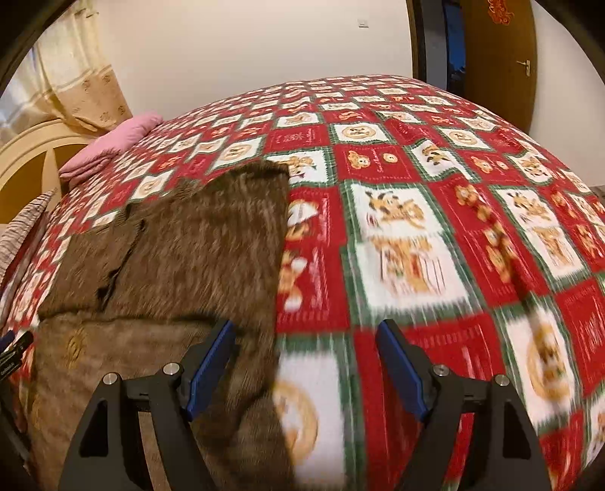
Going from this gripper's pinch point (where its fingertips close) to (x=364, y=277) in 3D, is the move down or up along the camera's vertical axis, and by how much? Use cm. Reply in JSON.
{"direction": "up", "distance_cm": 2.5}

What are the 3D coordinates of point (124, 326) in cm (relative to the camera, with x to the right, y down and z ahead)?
(-15.7, 5.9, 15.1)

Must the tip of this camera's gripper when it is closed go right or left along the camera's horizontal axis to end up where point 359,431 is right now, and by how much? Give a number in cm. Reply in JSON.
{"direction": "right", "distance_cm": 2.7}

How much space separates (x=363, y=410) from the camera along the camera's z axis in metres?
0.099

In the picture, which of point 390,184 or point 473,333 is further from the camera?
point 390,184

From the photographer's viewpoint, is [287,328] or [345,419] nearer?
[345,419]

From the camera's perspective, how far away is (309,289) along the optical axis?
0.153 meters

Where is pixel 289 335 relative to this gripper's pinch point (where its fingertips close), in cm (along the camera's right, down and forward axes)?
(-1.0, 0.9, 0.5)

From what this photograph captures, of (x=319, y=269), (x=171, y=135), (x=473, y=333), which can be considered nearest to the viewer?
(x=473, y=333)

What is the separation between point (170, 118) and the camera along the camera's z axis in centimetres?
140.4

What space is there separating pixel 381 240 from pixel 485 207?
11.5cm

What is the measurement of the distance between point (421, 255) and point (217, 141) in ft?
1.412

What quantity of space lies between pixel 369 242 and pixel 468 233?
91mm

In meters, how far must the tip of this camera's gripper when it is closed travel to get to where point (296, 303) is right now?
0.022

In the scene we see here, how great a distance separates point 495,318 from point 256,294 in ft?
0.531

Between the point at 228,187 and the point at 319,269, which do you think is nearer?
the point at 319,269

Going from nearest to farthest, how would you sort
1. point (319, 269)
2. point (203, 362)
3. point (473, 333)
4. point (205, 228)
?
point (203, 362), point (473, 333), point (319, 269), point (205, 228)

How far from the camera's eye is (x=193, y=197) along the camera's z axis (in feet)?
0.811

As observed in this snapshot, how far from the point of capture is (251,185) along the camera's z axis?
0.737ft

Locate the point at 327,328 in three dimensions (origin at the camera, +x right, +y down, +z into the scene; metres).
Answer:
(0.014, 0.041, 0.134)

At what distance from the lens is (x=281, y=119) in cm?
41.4

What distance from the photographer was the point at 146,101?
1.206m

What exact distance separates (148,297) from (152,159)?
18.23 inches

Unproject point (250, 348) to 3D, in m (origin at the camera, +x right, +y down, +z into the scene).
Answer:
(-0.030, 0.050, 0.121)

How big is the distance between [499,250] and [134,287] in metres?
0.328

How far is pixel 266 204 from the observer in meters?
0.202

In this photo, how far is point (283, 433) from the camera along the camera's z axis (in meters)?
0.096
